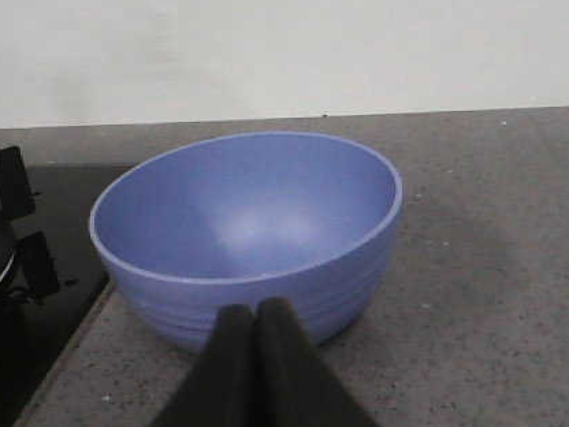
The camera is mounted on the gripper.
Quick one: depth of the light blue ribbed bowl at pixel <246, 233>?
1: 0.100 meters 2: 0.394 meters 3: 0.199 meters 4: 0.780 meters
2
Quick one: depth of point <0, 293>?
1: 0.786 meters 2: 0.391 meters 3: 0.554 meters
2
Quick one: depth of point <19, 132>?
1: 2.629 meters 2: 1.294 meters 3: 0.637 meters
3
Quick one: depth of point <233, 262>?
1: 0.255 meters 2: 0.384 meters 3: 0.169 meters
2
